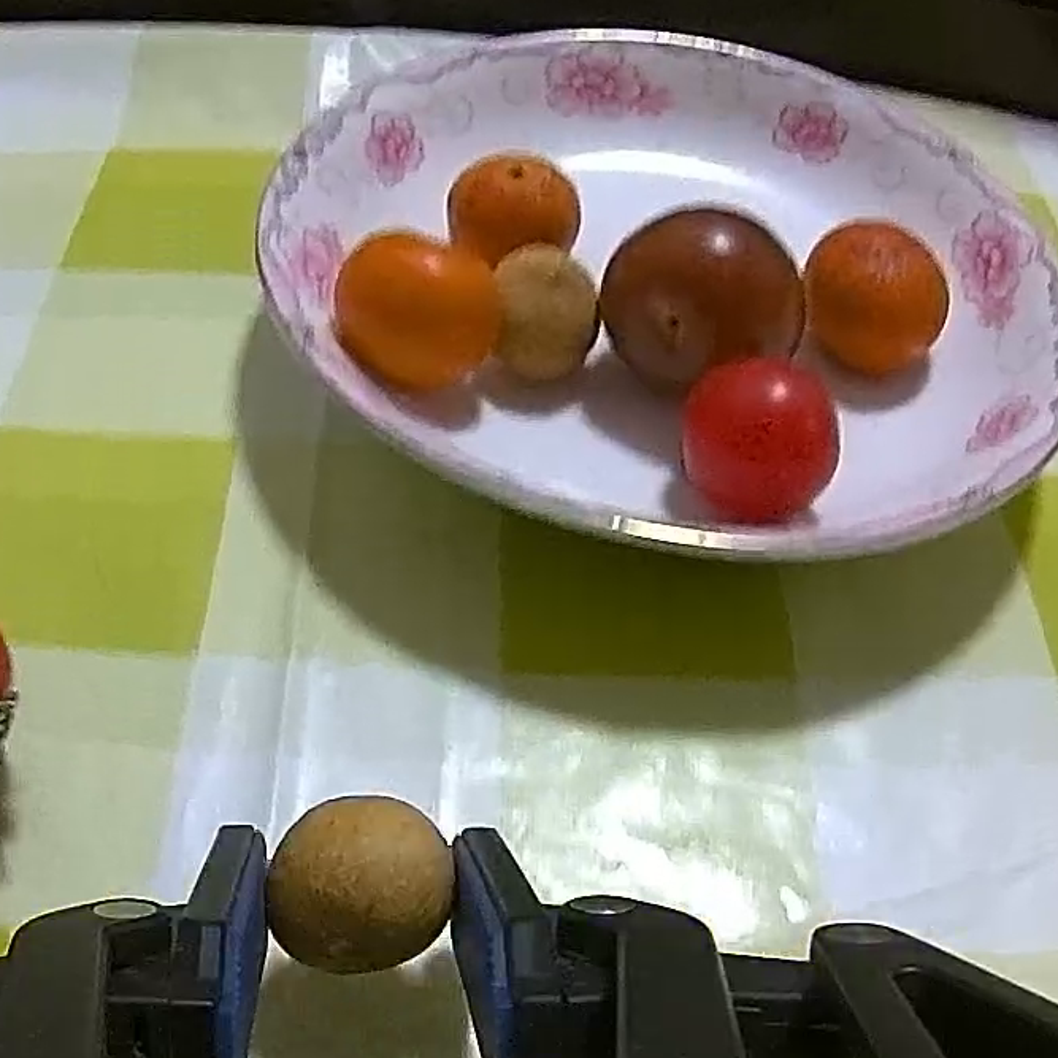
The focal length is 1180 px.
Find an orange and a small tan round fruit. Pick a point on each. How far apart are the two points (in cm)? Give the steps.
Orange: pixel (416, 310), depth ≈ 22.1 cm
Small tan round fruit: pixel (362, 876), depth ≈ 13.6 cm
Offset in the image plane ≈ 8.6 cm
Depth offset = 22.1 − 13.6 = 8.5 cm
Distance = √(offset in the image plane² + depth offset²) = √(8.6² + 8.5²) = 12.1 cm
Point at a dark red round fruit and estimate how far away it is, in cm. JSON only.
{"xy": [759, 417], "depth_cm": 20.1}
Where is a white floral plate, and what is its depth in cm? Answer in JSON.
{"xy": [654, 124], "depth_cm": 29.4}
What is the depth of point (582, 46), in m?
0.290
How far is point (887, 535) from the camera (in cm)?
18.1
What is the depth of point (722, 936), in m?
0.175
